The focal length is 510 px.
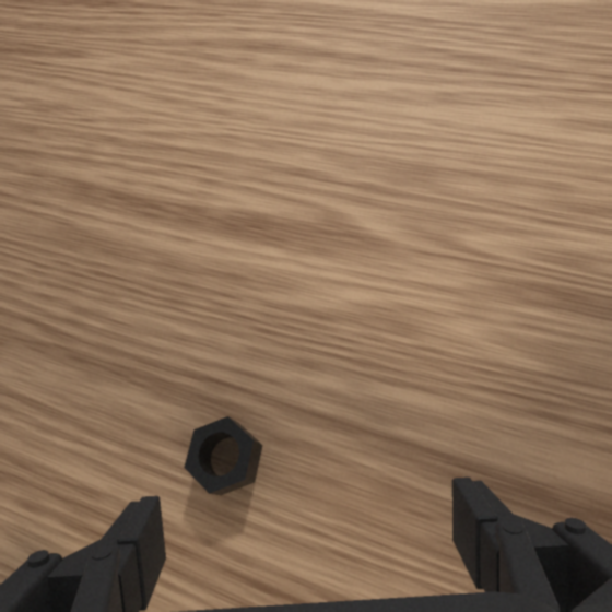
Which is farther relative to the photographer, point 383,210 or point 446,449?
point 383,210

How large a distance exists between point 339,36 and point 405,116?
0.074 metres

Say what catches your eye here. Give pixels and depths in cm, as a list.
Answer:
- nut (206, 448): 20.5 cm

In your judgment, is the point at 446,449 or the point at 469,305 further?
the point at 469,305

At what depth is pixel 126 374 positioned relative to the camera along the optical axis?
0.234 metres

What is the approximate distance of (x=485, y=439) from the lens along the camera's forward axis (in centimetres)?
19.3

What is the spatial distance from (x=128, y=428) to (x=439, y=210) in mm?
172

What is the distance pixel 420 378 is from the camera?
20.7 centimetres

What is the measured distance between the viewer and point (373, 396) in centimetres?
20.8

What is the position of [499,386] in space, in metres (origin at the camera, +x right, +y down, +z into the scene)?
(0.076, 0.032, 0.200)

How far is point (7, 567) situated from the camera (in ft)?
0.689

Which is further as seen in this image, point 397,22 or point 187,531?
point 397,22

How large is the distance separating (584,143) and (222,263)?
7.03 inches

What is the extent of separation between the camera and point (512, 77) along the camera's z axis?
0.258 meters

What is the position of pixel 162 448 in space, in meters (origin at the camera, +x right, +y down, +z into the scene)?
(-0.061, 0.061, 0.217)

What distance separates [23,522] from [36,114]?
0.241m

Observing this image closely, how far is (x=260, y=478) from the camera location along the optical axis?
0.670 ft

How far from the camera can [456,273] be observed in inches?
8.74
